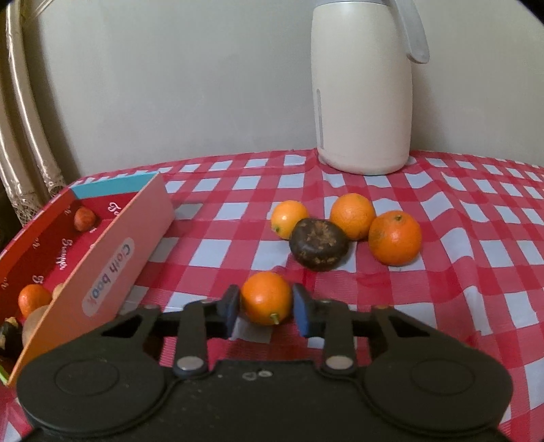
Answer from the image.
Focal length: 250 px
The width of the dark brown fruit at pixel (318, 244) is 41 millimetres.
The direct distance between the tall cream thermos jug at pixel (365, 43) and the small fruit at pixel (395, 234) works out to 195 millimetres.
